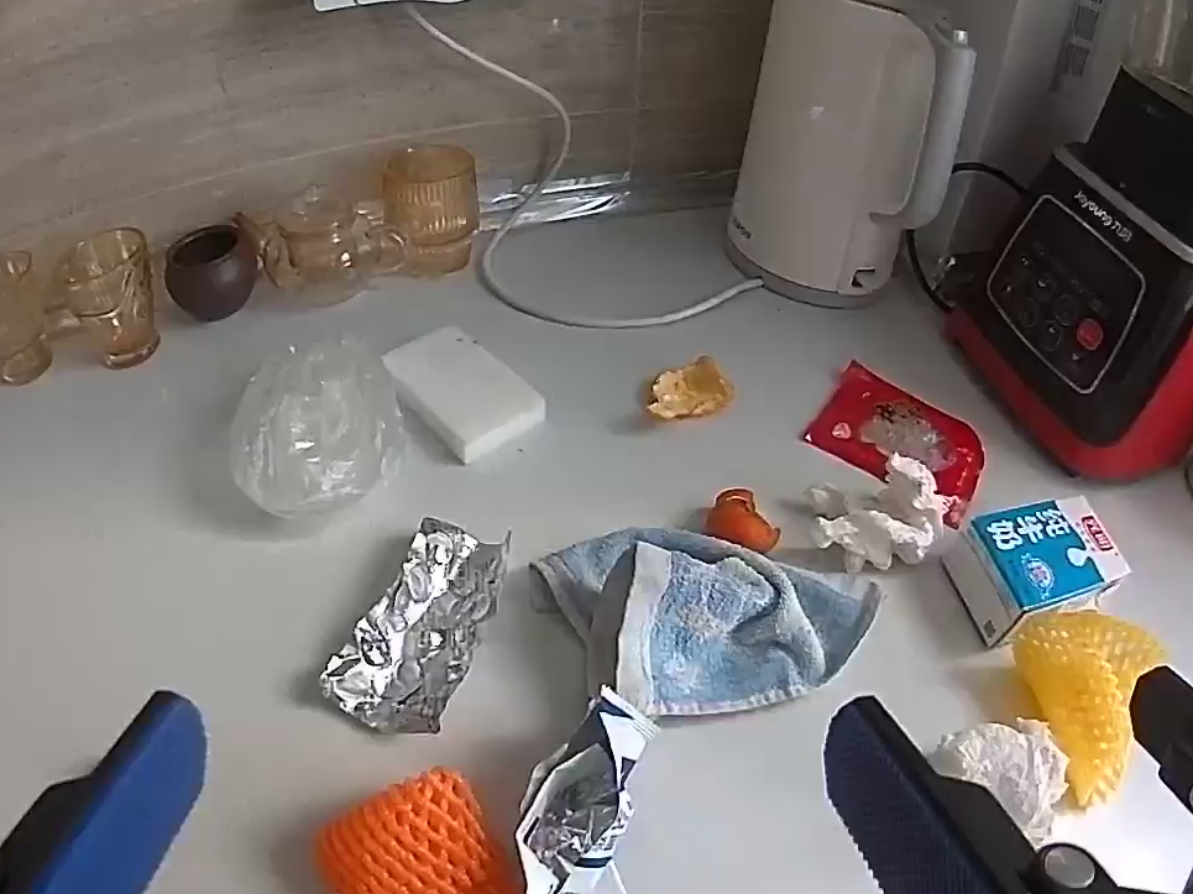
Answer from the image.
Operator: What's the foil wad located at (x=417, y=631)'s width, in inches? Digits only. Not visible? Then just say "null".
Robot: 2.2
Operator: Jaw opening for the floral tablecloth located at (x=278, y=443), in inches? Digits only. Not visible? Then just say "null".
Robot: null
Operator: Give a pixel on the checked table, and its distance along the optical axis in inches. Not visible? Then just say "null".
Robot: null
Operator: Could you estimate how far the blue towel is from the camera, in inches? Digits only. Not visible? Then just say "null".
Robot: 13.3
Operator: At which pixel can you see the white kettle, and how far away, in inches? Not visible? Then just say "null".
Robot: (x=843, y=136), 18.0 inches
